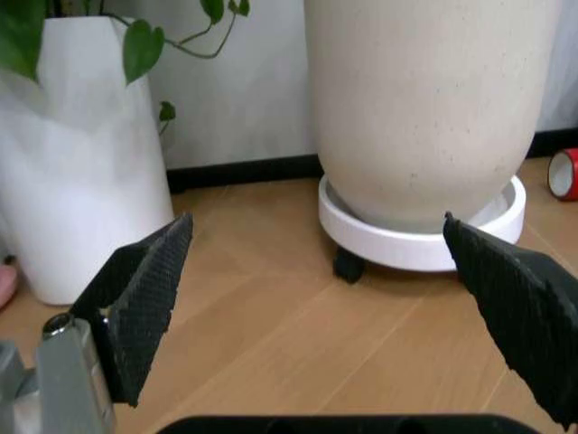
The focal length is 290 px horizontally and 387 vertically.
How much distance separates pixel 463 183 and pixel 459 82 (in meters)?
0.109

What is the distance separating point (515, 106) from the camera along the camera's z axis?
377 mm

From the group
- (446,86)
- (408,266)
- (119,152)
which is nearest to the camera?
(446,86)

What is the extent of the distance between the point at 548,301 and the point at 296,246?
61.0 centimetres

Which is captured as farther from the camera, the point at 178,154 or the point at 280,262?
the point at 178,154

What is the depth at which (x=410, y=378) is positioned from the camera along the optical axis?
398 millimetres

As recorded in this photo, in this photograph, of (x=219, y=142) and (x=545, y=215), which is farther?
(x=219, y=142)

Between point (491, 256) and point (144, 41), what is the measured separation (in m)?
0.516

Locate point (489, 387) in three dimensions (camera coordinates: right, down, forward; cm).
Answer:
(26.6, 16.5, 37.4)

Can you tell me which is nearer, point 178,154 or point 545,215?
point 545,215

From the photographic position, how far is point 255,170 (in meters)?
1.003

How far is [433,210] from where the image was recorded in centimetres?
43.6

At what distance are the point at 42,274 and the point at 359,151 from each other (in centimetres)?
65.8

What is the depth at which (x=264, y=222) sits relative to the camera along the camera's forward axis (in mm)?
782

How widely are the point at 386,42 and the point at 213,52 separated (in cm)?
66.4

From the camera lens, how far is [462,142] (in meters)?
0.387

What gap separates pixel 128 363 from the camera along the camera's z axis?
0.076 metres

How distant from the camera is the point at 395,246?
1.515 ft

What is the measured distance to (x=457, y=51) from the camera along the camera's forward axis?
35.1cm

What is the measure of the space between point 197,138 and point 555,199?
3.277 feet

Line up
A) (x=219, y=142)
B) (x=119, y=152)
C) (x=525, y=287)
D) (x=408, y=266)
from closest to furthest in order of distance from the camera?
(x=525, y=287), (x=408, y=266), (x=119, y=152), (x=219, y=142)

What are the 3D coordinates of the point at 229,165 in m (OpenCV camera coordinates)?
(-0.192, -0.136, 1.010)

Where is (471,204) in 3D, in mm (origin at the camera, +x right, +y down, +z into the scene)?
(280, -15, 433)
